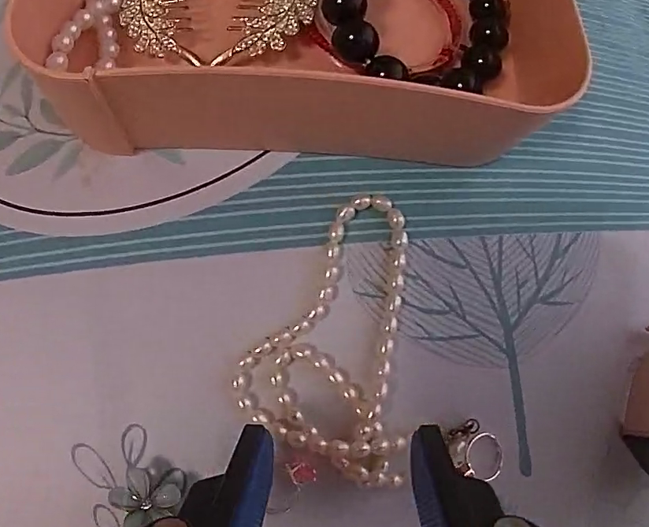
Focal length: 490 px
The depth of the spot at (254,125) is 5 inches.
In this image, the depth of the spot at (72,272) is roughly 5 inches.
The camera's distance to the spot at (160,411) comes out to 5 inches.
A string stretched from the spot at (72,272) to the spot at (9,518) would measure 3 inches.
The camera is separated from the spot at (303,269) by 6 inches.
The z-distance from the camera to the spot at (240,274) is 6 inches.
